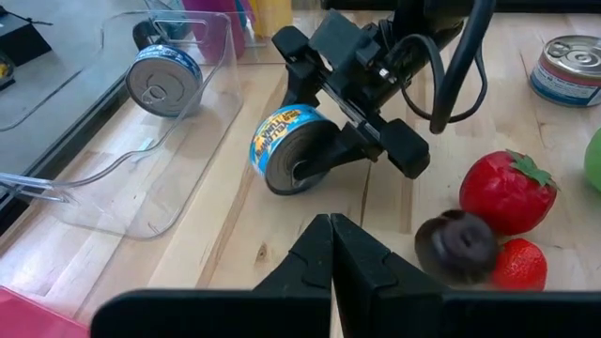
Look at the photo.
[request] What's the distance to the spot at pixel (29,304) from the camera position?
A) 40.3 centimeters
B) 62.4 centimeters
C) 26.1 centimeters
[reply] C
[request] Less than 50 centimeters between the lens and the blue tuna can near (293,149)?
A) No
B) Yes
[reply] B
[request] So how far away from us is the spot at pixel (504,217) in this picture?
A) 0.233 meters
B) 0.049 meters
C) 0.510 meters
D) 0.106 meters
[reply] A
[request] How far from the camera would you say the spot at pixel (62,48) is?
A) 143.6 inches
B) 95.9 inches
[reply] B
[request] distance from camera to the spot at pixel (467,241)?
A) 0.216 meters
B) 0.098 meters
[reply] A
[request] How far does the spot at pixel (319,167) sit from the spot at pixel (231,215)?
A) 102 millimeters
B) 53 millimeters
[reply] A
